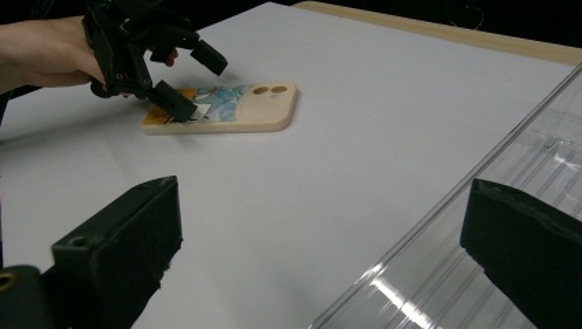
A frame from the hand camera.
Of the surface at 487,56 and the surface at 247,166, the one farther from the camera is the surface at 487,56.
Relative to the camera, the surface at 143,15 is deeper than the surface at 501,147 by 0.062 m.
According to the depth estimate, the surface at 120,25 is 0.269 m from the camera.
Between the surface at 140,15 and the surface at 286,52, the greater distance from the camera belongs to the surface at 286,52.
